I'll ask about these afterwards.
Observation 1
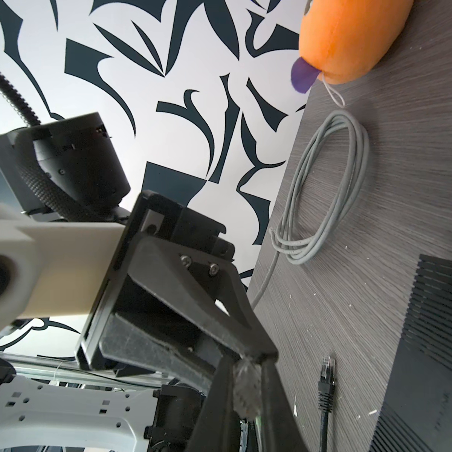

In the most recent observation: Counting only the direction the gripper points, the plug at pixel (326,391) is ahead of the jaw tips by 0.08 metres.
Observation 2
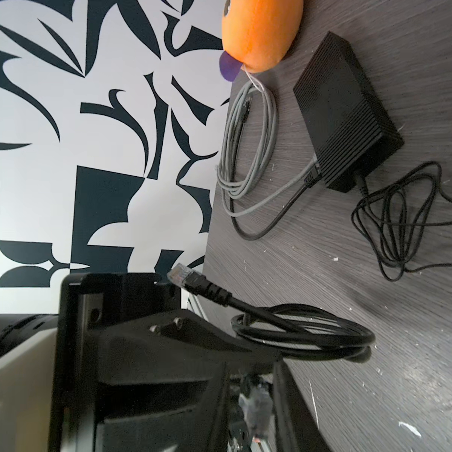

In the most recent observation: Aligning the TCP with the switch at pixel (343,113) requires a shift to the right.
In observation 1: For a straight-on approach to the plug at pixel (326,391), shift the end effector 0.07 metres to the right and 0.15 metres down.
